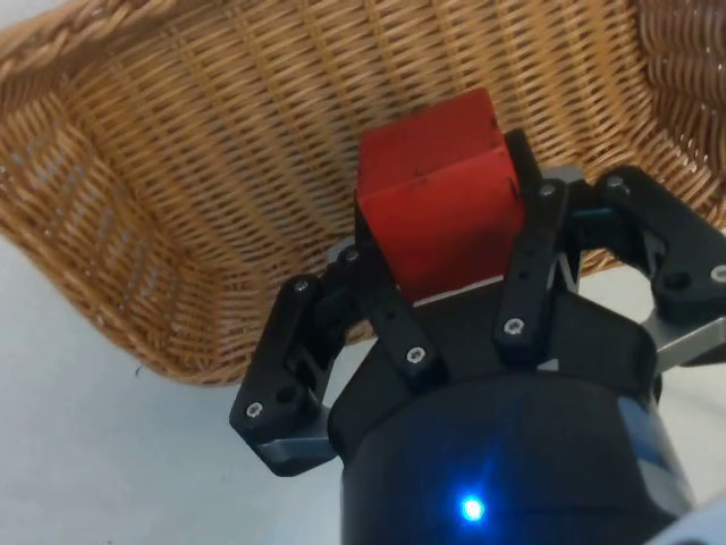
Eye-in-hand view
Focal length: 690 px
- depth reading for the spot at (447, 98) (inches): 12.1
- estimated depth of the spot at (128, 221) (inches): 12.9
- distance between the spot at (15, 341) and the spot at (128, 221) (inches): 5.4
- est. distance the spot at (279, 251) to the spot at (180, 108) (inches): 3.5
